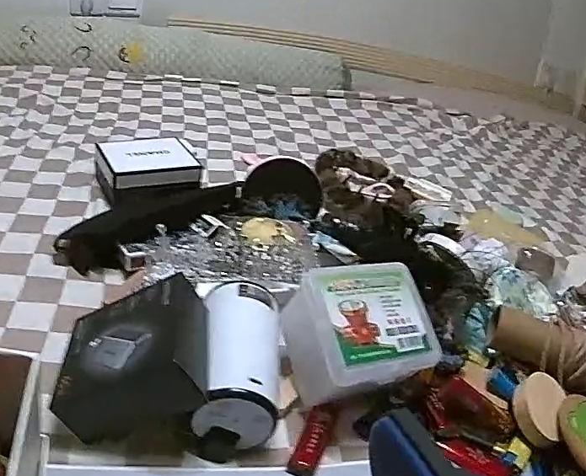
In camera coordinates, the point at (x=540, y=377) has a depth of 42.2 cm.
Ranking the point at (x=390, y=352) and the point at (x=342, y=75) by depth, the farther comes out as the point at (x=342, y=75).
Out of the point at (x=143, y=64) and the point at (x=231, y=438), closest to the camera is the point at (x=231, y=438).
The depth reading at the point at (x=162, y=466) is 31.7 cm.
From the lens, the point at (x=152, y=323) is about 33.1 cm away.
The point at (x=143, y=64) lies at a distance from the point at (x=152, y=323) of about 86.7 cm.
